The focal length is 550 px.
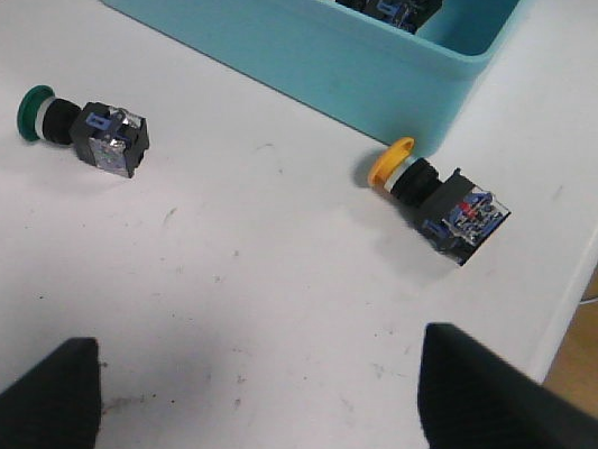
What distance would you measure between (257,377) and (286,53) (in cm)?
20.3

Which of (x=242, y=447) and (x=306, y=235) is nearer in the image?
(x=242, y=447)

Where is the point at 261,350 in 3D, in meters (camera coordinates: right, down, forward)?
(-0.021, 0.072, 0.316)

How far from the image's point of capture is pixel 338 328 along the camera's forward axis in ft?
1.06

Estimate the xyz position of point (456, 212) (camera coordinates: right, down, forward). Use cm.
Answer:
(9.0, -0.7, 32.3)

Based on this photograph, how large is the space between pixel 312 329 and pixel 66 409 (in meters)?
0.24

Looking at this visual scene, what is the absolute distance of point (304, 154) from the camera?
37.8 centimetres

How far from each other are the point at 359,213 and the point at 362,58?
0.318 feet

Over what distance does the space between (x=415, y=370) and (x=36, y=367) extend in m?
0.25

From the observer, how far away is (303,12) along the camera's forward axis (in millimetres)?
314

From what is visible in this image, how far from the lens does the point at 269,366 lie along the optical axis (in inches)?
12.26

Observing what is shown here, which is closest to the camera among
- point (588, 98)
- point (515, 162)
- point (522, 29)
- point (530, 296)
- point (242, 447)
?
point (242, 447)

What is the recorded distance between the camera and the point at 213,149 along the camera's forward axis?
380 mm

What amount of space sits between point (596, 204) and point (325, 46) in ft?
0.66

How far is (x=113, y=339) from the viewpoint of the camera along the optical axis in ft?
1.04

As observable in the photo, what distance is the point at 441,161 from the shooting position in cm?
37.6

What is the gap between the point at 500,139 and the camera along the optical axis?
0.39 metres

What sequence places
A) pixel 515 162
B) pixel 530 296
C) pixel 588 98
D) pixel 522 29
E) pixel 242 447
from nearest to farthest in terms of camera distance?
pixel 242 447, pixel 530 296, pixel 515 162, pixel 588 98, pixel 522 29

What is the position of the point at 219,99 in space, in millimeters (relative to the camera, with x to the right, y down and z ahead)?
(-59, -92, 399)

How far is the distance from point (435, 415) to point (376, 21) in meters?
0.24

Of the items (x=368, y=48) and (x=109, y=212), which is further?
(x=109, y=212)

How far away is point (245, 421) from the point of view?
298 mm
